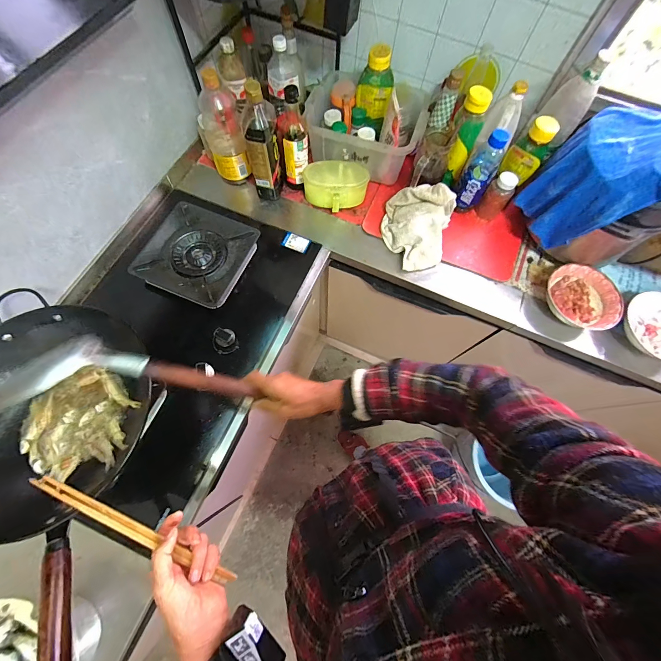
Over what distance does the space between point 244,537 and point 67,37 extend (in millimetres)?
1359

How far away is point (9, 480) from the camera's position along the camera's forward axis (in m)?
0.49

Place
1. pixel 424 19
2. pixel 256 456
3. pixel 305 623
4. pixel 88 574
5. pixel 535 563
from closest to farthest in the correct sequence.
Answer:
pixel 535 563
pixel 305 623
pixel 88 574
pixel 424 19
pixel 256 456

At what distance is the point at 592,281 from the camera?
2.416 ft

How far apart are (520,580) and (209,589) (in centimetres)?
31.9

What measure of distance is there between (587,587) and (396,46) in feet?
3.35

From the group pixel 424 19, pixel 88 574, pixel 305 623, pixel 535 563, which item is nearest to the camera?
pixel 535 563

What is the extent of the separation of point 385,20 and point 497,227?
558mm

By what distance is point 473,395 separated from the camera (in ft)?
1.21

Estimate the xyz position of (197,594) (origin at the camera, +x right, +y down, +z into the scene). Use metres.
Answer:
(-0.140, 0.277, 0.324)

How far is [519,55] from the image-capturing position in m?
0.67

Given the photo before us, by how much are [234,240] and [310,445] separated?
2.866ft

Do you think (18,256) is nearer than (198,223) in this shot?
Yes

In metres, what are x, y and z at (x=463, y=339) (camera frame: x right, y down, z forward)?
(0.518, 0.036, 1.202)

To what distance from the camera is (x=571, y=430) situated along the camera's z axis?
254 millimetres

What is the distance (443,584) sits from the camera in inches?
8.53

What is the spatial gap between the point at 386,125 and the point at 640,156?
0.52 meters

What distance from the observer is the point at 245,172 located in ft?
2.67

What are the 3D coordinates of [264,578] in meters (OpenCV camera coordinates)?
(-0.232, 0.870, 1.085)

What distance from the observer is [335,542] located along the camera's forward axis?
0.44 meters

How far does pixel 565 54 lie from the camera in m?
0.64

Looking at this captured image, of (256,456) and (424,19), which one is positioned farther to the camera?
(256,456)

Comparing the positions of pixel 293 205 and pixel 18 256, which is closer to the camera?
pixel 18 256
